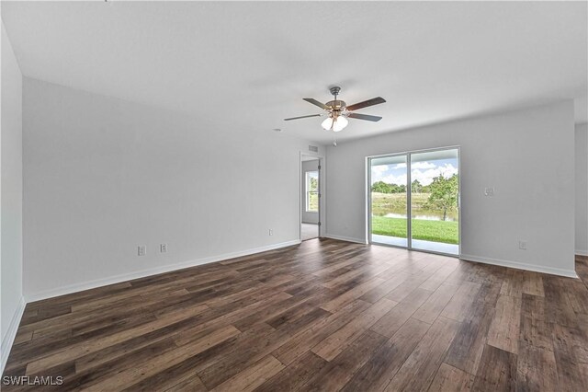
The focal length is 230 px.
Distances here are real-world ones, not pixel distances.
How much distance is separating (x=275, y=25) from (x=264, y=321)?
266 cm

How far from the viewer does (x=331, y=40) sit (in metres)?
2.08

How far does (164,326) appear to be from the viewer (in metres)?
2.21

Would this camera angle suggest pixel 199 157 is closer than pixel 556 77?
No

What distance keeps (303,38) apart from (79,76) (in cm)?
270

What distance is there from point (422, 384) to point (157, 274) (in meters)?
3.60

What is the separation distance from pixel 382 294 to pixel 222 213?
3061mm

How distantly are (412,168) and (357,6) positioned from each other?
418cm

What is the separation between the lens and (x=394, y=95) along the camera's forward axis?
3.26 metres

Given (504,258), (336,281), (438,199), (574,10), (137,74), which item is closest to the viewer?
(574,10)

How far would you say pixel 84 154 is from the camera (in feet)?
10.1

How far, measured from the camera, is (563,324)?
2.23 metres

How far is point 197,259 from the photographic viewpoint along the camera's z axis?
409 cm

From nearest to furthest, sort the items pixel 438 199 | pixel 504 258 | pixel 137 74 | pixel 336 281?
1. pixel 137 74
2. pixel 336 281
3. pixel 504 258
4. pixel 438 199

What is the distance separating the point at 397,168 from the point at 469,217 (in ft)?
5.73

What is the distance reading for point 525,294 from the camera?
2904mm

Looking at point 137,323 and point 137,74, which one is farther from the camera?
point 137,74

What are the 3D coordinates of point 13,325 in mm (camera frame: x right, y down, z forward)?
(-2502, 1151, 2076)

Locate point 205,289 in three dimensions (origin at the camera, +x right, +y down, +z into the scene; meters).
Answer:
(-1.17, 1.23, 3.07)

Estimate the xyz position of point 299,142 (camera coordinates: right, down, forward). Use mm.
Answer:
(152, -1370, 5938)

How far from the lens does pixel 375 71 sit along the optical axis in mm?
2607

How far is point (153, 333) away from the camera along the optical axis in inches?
82.4

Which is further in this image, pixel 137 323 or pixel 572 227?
pixel 572 227
